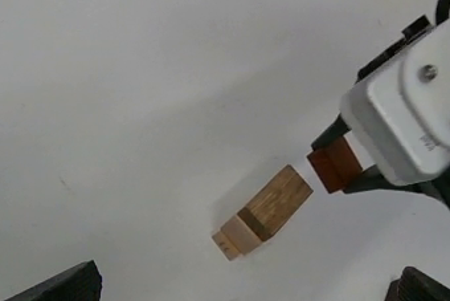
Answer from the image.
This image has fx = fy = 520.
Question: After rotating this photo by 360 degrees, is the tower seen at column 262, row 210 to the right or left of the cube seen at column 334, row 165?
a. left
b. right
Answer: a.

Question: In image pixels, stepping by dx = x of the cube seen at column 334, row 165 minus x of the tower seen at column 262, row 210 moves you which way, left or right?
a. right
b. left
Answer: a.

